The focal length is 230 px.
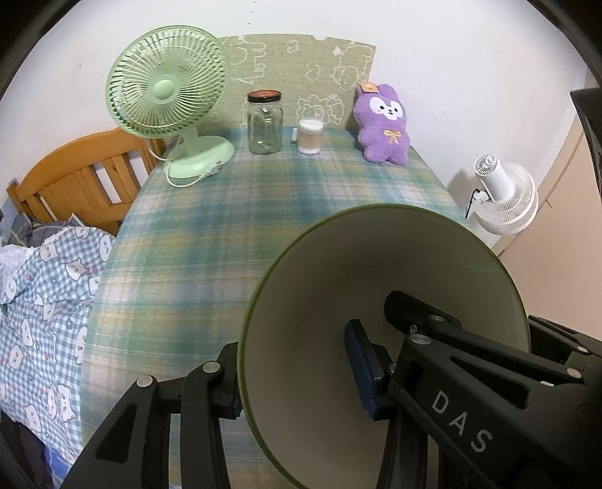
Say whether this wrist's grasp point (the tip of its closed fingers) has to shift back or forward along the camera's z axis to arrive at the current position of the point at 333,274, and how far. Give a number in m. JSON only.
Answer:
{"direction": "back", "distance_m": 0.021}

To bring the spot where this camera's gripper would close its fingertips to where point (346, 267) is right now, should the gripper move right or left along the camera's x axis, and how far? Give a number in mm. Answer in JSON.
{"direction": "right", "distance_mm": 21}

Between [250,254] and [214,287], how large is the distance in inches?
2.73

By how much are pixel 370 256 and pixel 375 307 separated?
0.031 metres

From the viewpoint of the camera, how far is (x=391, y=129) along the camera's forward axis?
0.443m

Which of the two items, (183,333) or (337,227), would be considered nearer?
(337,227)

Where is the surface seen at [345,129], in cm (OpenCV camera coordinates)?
(12.0, -37.4, 56.9)

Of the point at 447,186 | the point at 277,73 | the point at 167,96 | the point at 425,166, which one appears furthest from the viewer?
the point at 447,186

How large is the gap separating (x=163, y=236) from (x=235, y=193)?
0.151 meters

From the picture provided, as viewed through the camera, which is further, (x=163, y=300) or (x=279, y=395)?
(x=163, y=300)

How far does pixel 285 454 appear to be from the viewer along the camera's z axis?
59 mm

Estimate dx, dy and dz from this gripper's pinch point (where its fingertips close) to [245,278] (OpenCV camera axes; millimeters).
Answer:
(-76, -13, 167)

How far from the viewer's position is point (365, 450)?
0.270ft

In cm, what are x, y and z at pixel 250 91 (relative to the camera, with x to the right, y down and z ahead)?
(-13.3, -42.5, 45.0)

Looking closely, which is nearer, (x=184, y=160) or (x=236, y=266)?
(x=236, y=266)

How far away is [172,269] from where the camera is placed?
29.6cm

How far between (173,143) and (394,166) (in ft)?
1.971

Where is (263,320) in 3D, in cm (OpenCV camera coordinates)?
(-1.4, 2.1, 8.2)

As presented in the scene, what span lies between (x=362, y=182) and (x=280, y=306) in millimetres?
414

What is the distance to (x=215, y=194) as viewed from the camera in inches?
15.42

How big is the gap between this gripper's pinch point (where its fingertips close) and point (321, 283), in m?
0.035

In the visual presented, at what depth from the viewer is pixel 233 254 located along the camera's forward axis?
0.319m

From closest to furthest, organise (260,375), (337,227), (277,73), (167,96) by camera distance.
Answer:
1. (260,375)
2. (337,227)
3. (167,96)
4. (277,73)

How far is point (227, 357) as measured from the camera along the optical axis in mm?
85

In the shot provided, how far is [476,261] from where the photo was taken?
0.093 meters

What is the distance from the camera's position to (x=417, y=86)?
441 millimetres

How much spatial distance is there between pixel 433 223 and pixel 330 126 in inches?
23.03
